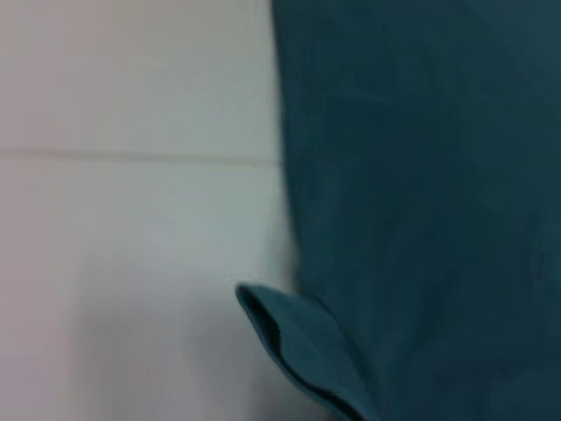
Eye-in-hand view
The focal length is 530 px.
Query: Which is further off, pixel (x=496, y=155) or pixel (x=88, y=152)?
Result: Pixel (x=496, y=155)
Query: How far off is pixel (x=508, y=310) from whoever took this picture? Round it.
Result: About 33 cm
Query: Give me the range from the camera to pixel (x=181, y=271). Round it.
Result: About 29 cm
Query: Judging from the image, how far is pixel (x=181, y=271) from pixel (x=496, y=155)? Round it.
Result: About 26 cm
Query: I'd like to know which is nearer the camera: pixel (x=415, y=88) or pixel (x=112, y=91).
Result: Pixel (x=112, y=91)
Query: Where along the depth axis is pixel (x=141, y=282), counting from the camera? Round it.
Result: About 29 cm
